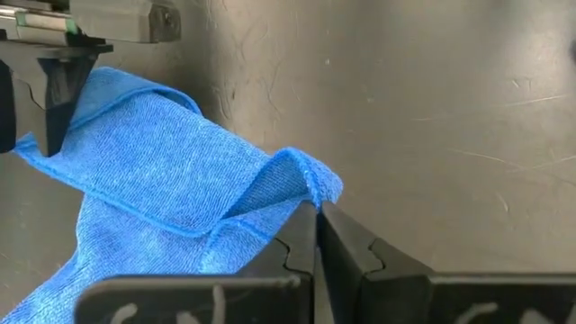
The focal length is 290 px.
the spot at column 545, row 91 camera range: 20.3 centimeters
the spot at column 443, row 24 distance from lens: 21.9 centimeters
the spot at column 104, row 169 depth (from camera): 18.7 centimeters
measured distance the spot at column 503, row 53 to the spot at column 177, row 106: 23.8 centimeters
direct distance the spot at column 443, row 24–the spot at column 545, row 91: 8.6 centimeters
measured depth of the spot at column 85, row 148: 19.1 centimeters
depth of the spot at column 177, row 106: 19.8 centimeters
